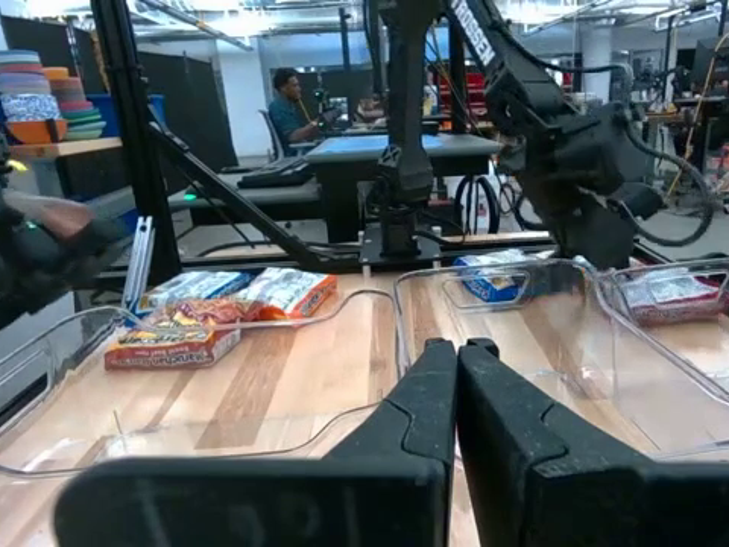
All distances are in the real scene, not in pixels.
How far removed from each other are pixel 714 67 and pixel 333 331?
161.17 inches

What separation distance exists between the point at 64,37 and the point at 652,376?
114.9cm

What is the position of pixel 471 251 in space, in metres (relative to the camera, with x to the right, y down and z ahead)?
(0.183, -0.037, 0.815)

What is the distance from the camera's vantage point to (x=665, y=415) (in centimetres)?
36.8

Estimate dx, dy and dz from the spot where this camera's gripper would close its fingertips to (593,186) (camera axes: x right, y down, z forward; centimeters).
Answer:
(20.0, -10.4, 34.5)

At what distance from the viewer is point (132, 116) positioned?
723 mm

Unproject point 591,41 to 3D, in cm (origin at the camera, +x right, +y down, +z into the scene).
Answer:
(196.8, -200.9, 404.4)

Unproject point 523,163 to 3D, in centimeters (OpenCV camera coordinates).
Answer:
(16.4, -11.3, 49.0)

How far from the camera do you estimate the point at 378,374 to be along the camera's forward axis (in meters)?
0.480

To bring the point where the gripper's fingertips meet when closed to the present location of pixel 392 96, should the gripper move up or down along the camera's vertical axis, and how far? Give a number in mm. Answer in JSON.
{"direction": "up", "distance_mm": 258}

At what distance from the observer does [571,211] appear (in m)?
0.487

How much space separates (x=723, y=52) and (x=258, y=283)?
13.670 ft

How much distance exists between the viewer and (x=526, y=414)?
2.63 inches

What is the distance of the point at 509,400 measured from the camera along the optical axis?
0.071m

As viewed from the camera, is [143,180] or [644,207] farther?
[143,180]

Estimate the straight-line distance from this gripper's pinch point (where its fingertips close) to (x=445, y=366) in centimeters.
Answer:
2.3

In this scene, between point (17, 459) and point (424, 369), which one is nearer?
point (424, 369)

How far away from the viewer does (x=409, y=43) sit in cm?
62.1

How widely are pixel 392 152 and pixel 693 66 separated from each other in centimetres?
390.7

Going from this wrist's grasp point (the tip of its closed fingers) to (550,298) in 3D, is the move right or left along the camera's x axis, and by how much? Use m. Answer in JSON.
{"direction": "right", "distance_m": 0.193}

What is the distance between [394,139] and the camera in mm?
678

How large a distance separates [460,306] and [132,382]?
0.369 metres

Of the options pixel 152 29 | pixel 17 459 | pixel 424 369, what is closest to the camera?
pixel 424 369

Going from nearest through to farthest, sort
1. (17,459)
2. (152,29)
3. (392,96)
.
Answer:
(17,459), (392,96), (152,29)

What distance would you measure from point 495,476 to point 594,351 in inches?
18.26

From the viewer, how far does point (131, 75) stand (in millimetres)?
706

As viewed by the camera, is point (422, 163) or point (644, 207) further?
point (422, 163)
